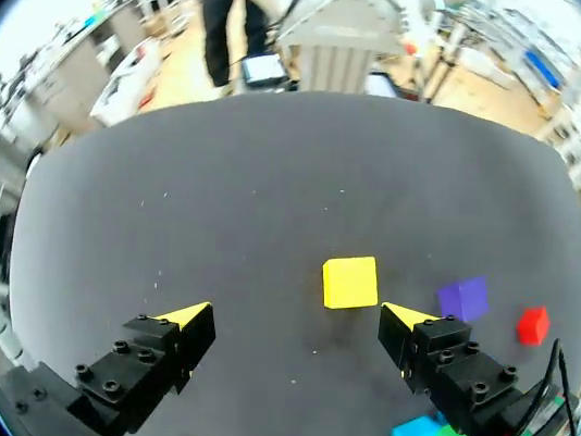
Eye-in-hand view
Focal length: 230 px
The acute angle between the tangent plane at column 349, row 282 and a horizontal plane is 1°.
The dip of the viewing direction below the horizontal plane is 71°.
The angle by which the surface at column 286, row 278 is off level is 0°.
